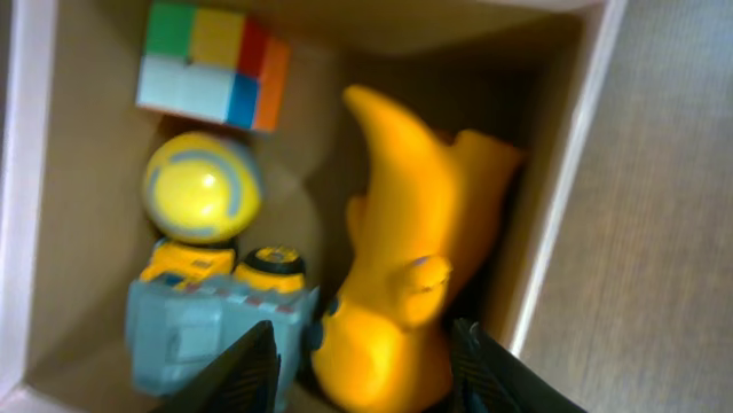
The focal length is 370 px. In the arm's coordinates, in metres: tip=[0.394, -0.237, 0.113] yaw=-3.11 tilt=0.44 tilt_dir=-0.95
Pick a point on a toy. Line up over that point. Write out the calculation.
Toy: at (214, 59)
Where the gripper would land: (395, 288)
Offset right in the picture: about -0.088 m
Offset up in the picture: about 0.094 m
Picture right, in the arm's axes = (cos(yaw), sin(yaw)) = (cos(-3.11), sin(-3.11)) = (-1.000, -0.032)
Picture up, in the arm's axes = (-sin(yaw), cos(yaw)) = (0.032, -1.000)
Move = offset right * picture right + offset up * picture up = -0.088 * (-1.000, -0.032) + 0.094 * (0.032, -1.000) = (0.091, -0.091) m
Target = tip + move = (0.394, -0.237) + (0.091, -0.091) = (0.485, -0.328) m
Length of the move = sqrt(0.091^2 + (-0.091)^2) = 0.129 m
Lined up already (within 0.02 m)? 0.129 >= 0.02, so no
